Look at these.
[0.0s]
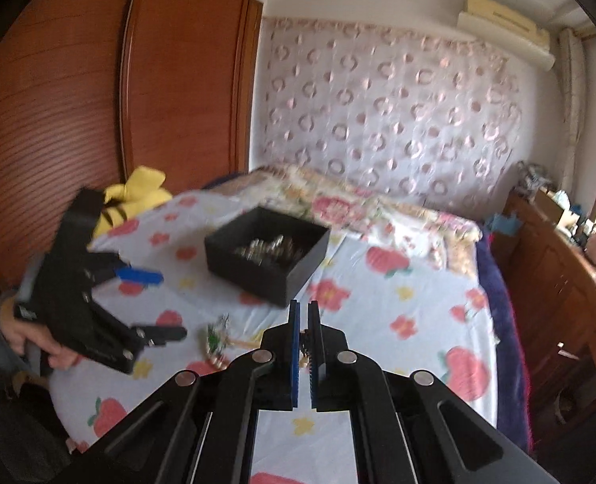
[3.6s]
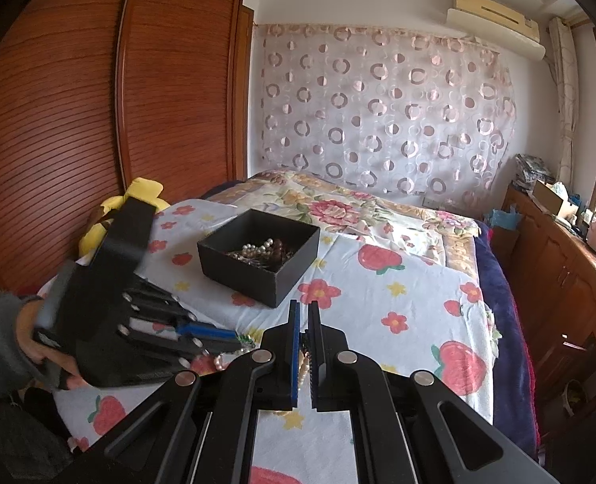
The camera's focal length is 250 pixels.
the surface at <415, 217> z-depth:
1.19 meters.
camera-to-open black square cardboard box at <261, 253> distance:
0.34 meters.
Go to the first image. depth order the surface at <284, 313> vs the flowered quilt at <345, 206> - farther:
The flowered quilt at <345, 206>.
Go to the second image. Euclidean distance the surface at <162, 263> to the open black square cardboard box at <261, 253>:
0.17 meters.
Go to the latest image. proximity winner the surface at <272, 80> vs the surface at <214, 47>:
The surface at <214, 47>.
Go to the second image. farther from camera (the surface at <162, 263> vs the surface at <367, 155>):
The surface at <367, 155>.
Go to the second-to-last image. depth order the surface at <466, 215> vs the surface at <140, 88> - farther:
The surface at <466, 215>.
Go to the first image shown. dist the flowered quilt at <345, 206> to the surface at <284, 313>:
1.00 meters.
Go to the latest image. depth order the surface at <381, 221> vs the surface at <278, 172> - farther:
The surface at <278, 172>.
